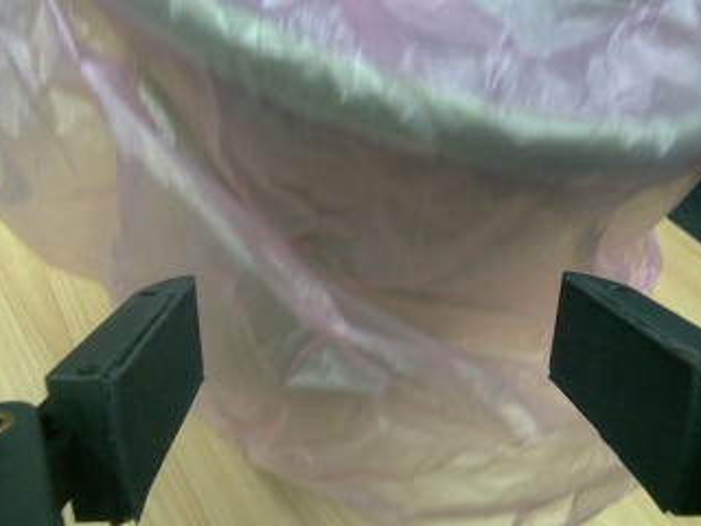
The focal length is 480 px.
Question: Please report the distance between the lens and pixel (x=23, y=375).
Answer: 22.4 cm

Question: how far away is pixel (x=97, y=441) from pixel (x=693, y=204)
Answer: 208.1 cm

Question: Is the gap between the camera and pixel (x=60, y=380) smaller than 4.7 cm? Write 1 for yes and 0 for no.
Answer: 0

